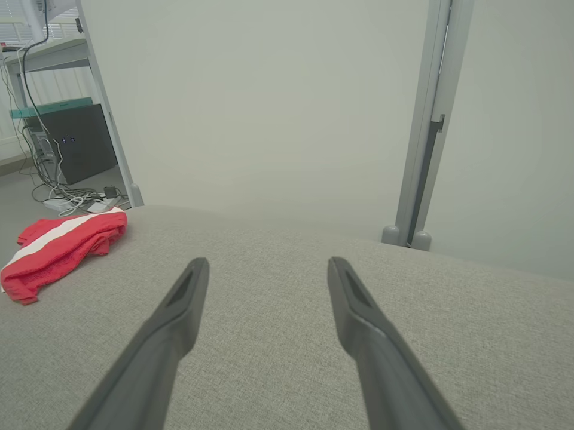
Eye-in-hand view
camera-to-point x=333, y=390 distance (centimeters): 22.8
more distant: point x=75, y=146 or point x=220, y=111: point x=75, y=146
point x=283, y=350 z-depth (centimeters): 26.2
